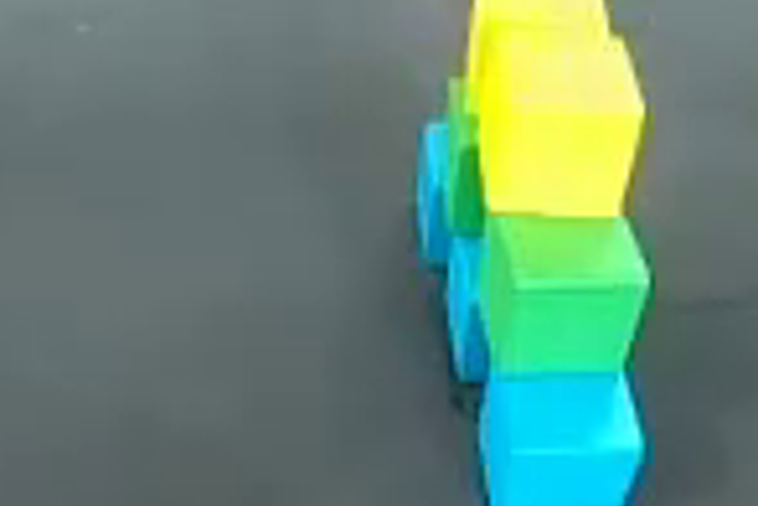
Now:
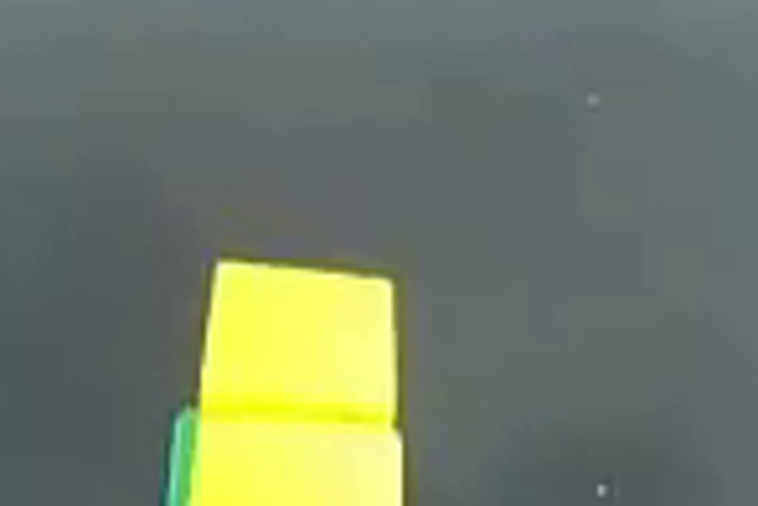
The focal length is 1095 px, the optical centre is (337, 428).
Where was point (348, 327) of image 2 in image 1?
out of view
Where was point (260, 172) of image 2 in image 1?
[430, 11]
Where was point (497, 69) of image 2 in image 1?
out of view
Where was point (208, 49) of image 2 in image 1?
out of view
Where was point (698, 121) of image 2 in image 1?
out of view
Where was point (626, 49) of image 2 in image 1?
out of view
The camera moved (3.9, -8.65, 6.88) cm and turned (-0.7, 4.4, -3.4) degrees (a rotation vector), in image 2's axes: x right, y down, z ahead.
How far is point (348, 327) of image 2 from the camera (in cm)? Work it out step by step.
Same point in image 1: out of view, so can't triangulate
Depth ~ 17.6 cm
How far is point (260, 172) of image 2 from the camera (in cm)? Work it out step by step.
Same point in image 1: (430, 11)
Lens distortion: too large to triangulate
Depth ~ 33.6 cm
